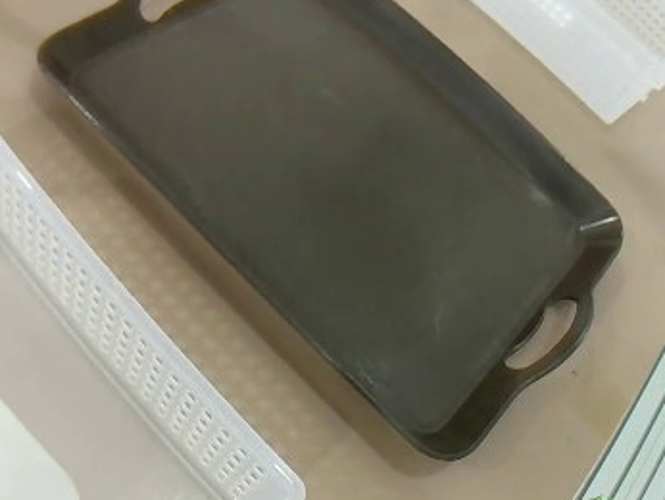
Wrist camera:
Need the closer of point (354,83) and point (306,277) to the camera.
Point (306,277).
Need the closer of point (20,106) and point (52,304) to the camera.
Point (52,304).
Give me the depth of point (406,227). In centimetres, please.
48.4 cm.
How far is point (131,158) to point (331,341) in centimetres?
17.0 cm.
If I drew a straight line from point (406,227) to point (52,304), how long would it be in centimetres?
24.1 cm.
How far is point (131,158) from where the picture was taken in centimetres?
42.4 cm.
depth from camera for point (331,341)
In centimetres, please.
42.4 cm.
